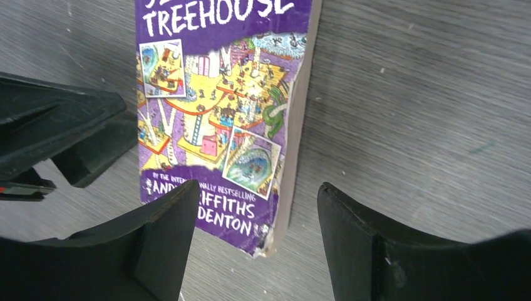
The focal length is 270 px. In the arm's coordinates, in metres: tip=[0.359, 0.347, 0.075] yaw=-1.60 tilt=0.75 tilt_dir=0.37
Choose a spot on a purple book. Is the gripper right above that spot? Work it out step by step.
Purple book: pixel (225, 49)
Going straight down, the gripper lands at: (271, 174)
Gap right in the image ≈ -0.032 m
Gap up in the image ≈ 0.079 m
Image right, in the arm's axes = (cos(yaw), sin(yaw)) = (cos(-1.60), sin(-1.60)) = (-0.029, -1.000)
Image up, in the arm's axes = (-sin(yaw), cos(yaw)) = (1.000, -0.029)
Move = gap right · image right + gap up · image up = -0.032 · (-0.029, -1.000) + 0.079 · (1.000, -0.029) = (0.080, 0.030) m
Goal = tip + move = (0.359, 0.347) + (0.080, 0.030) = (0.439, 0.377) m
Distance to move = √(0.080² + 0.030²) = 0.085 m
Lined up (within 0.02 m)? 0.085 ≥ 0.02, so no
